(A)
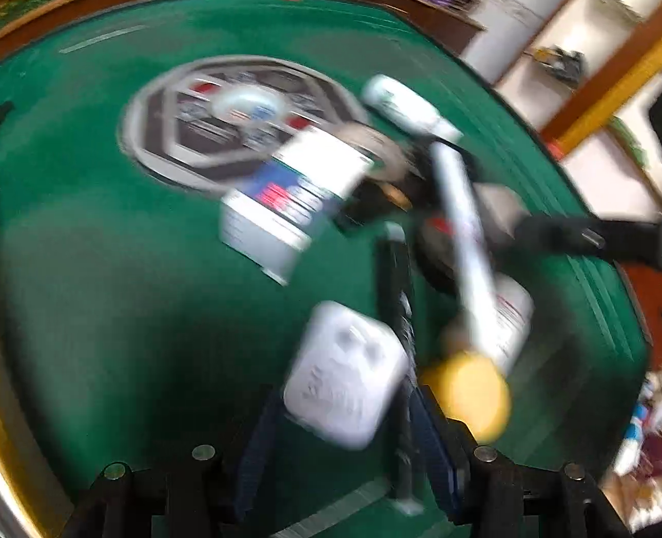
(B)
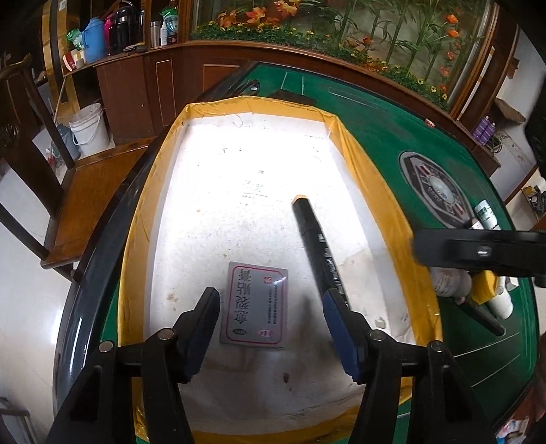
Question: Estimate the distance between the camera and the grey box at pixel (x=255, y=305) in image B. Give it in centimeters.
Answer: 13.2cm

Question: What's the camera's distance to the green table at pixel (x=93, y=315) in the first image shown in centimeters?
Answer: 11.9cm

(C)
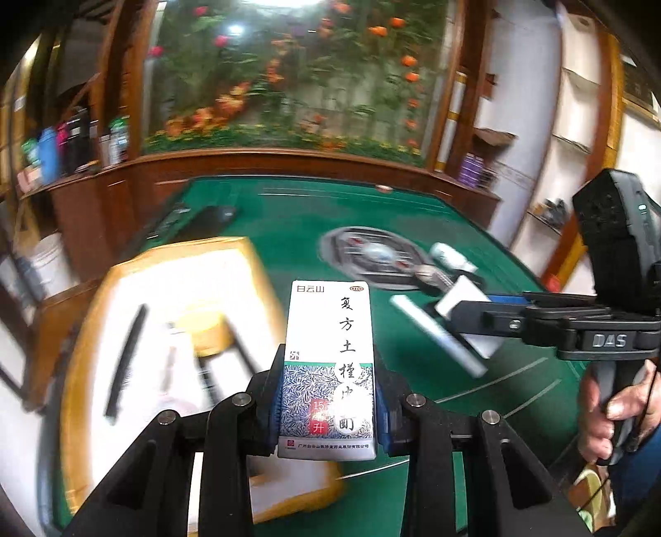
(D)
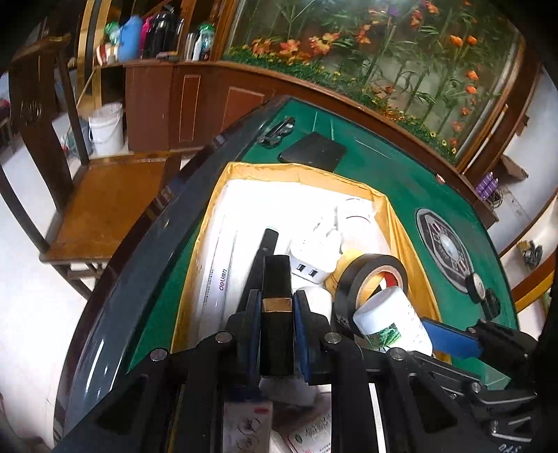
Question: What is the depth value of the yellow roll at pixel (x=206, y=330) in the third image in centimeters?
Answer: 21.5cm

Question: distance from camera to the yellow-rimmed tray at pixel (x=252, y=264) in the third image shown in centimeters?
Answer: 30.3cm

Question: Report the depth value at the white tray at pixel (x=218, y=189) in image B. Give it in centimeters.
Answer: 18.5cm

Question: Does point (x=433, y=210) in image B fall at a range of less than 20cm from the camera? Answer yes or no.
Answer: No

